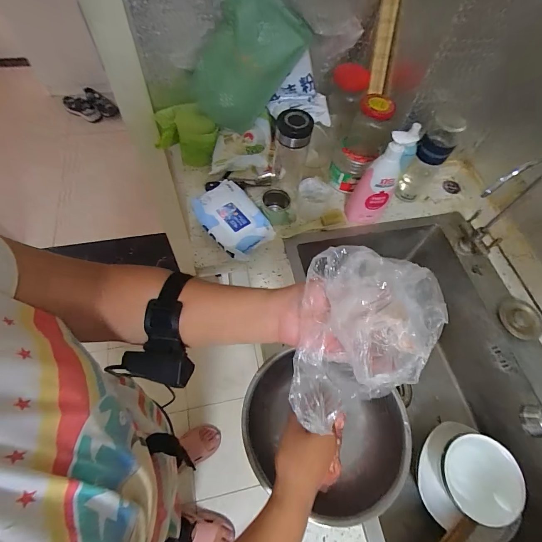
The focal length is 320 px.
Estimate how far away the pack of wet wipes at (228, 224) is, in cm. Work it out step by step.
Opposite edges: (207, 190), (255, 248)
Actual span ~ 16.0 cm
Span in the image = sqrt((255 - 207)**2 + (248 - 190)**2) = 75 px
Depth = focal length * actual span / span in the image = 320 * 16.0 / 75 = 68.3 cm
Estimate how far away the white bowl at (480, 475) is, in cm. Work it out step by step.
Opposite edges: (484, 435), (484, 526)
Actual span ~ 16.8 cm
Span in the image = 526 - 435 = 91 px
Depth = focal length * actual span / span in the image = 320 * 16.8 / 91 = 59.1 cm
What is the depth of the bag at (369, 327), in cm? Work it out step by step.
Opposite edges: (328, 248), (328, 433)
Actual span ~ 17.4 cm
Span in the image = 433 - 248 = 185 px
Depth = focal length * actual span / span in the image = 320 * 17.4 / 185 = 30.1 cm
